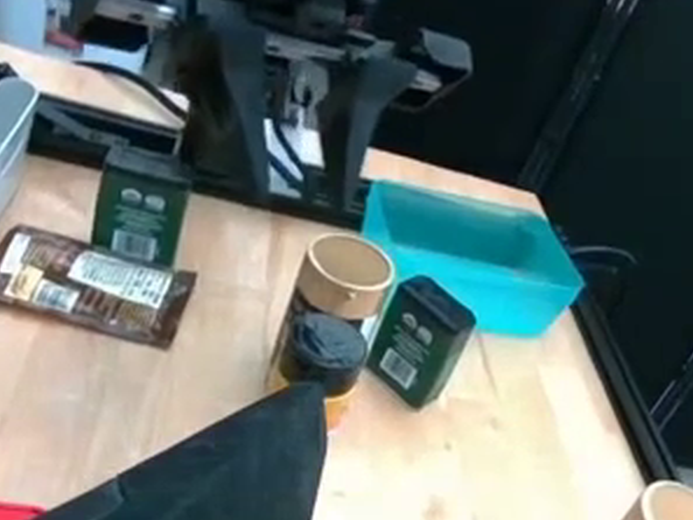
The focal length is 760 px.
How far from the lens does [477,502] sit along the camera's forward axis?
500 millimetres

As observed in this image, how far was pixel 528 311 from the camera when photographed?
65.0 cm

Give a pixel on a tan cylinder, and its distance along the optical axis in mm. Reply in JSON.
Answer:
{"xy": [344, 278], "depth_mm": 496}

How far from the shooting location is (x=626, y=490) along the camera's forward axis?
54.6 cm

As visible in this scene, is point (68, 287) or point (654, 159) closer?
point (68, 287)

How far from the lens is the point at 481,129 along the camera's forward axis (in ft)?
4.655

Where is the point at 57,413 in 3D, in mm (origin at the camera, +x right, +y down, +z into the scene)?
(-162, 89, 473)

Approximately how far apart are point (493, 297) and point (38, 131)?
1.297ft

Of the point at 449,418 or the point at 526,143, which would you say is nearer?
the point at 449,418

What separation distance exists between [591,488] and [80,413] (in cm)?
34.9

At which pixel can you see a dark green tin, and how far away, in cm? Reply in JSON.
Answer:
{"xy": [428, 334], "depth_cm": 53.2}

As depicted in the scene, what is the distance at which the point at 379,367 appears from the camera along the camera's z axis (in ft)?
1.874

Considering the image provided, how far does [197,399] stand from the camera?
51.0 cm

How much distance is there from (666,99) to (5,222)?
1.105 metres

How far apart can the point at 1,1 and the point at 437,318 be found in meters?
1.885

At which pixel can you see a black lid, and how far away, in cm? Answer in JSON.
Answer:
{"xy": [320, 353], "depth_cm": 40.9}

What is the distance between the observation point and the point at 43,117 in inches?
26.66

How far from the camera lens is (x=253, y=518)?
0.283 feet

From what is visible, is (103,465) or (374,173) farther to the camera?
(374,173)

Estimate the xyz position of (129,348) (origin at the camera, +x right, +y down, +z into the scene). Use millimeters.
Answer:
(-138, 59, 532)
